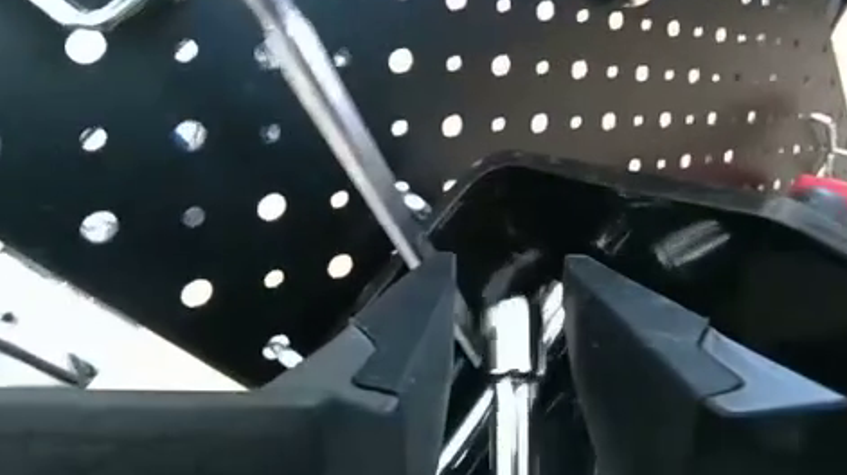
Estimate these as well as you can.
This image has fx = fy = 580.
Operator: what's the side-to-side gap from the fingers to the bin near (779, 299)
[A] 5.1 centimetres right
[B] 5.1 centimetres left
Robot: [A]
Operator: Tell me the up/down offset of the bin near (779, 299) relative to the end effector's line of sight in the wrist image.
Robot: 0.3 centimetres down
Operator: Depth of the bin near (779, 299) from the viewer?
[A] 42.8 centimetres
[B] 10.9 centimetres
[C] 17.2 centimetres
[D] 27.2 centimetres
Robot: [B]
